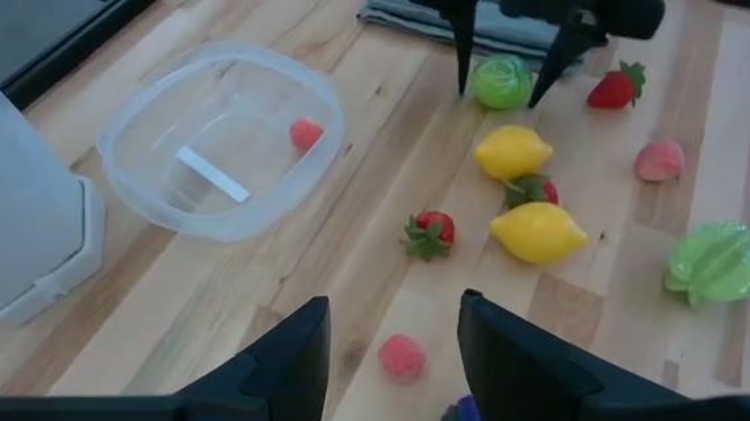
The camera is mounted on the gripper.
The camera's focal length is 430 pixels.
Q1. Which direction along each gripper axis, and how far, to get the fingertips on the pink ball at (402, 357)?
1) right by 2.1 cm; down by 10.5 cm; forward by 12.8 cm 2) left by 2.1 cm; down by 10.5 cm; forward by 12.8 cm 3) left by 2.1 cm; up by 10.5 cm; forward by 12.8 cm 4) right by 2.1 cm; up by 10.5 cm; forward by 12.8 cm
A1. 1

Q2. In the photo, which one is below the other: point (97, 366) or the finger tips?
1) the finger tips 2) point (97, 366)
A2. 2

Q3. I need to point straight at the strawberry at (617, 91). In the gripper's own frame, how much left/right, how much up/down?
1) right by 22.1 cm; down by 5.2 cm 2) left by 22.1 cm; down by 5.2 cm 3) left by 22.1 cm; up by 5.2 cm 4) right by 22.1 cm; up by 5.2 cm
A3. 4

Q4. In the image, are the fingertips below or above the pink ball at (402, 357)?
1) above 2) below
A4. 1

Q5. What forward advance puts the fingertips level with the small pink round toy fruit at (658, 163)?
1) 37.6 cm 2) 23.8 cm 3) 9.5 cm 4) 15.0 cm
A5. 2

